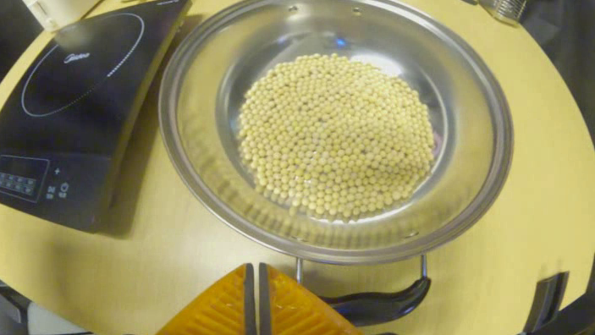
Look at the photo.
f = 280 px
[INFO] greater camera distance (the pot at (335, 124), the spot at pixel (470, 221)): pot at (335, 124)
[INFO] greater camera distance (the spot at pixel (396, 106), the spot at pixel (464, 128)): spot at pixel (396, 106)
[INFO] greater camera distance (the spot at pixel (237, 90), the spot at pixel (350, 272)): spot at pixel (237, 90)
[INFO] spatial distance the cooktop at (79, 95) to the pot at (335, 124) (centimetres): 24.9
